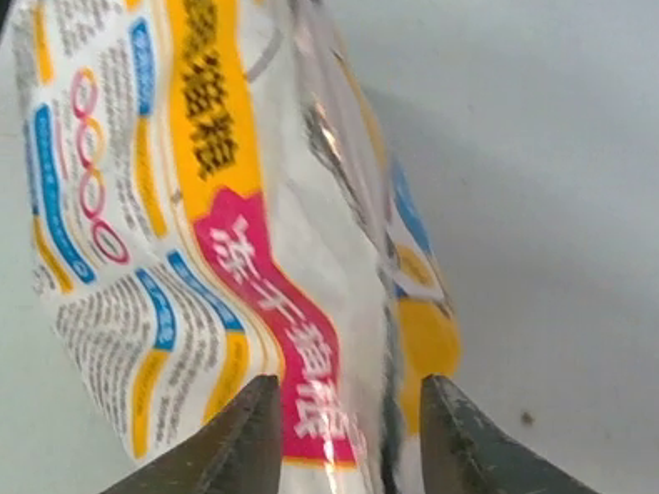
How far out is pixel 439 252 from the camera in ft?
1.625

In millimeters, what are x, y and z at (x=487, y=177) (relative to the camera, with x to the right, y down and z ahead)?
(116, -50, 526)

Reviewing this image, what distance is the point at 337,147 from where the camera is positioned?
0.183 m

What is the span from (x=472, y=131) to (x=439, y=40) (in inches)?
2.80

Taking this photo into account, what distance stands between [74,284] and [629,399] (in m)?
0.420

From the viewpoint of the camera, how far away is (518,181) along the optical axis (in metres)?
0.536

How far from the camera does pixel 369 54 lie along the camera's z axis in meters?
0.513

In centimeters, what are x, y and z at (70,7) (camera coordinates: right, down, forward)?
(-9.2, -8.5, 26.7)

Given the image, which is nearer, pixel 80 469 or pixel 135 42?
pixel 135 42

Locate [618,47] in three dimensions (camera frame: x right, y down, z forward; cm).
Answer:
(24.3, -16.7, 60.9)

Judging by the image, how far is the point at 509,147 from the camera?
54.1 cm

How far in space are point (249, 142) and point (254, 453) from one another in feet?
0.352

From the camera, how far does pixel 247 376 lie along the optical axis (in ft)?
0.728

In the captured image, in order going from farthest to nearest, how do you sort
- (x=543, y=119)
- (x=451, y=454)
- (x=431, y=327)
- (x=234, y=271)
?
1. (x=543, y=119)
2. (x=431, y=327)
3. (x=234, y=271)
4. (x=451, y=454)

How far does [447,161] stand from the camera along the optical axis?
0.516 m

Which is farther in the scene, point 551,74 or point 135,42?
point 551,74

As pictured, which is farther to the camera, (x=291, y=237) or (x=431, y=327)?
(x=431, y=327)

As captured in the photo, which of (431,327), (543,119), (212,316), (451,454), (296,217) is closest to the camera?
(451,454)

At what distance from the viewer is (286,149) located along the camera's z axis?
0.626ft

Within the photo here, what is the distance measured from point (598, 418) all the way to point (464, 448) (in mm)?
460

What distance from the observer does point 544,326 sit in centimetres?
51.3

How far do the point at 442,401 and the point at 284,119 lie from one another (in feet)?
0.313

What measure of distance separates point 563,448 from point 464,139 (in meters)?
0.232
